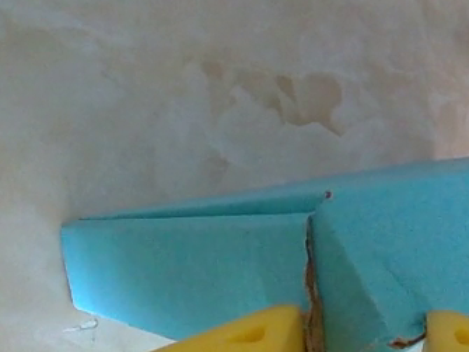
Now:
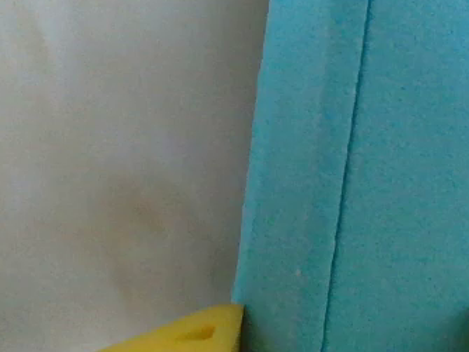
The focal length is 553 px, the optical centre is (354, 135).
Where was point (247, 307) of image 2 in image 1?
on the gripper
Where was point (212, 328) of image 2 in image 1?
on the gripper
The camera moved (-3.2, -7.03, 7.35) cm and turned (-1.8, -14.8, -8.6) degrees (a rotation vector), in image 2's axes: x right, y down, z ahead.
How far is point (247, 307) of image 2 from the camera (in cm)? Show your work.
Same point in image 1: it moves with the camera, so can't triangulate
Depth ≈ 8.8 cm
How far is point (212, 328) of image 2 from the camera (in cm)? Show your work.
Same point in image 1: it moves with the camera, so can't triangulate
Depth ≈ 8.2 cm
